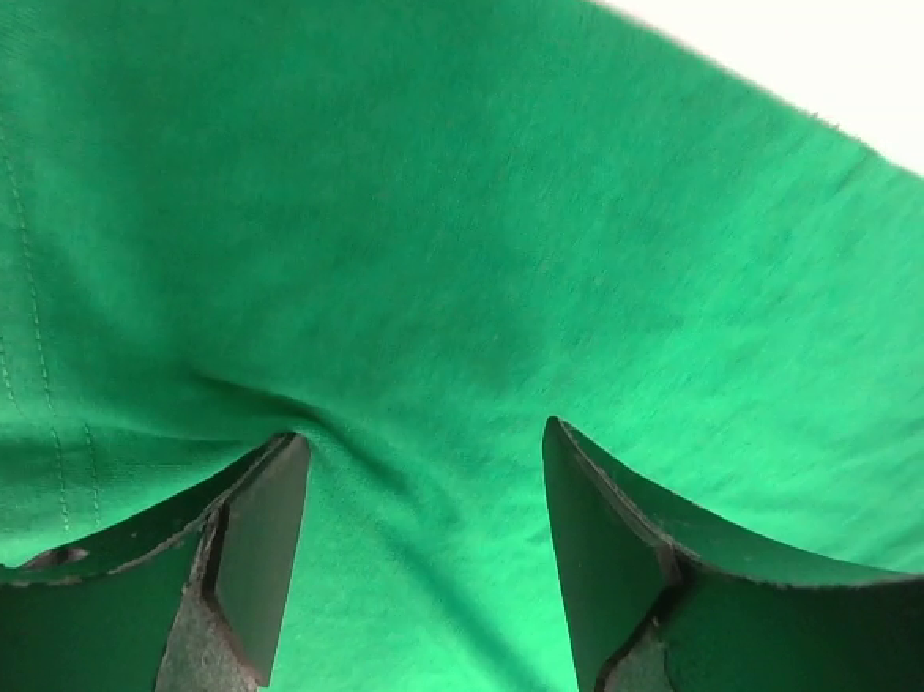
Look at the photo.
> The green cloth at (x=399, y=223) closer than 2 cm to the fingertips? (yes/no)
No
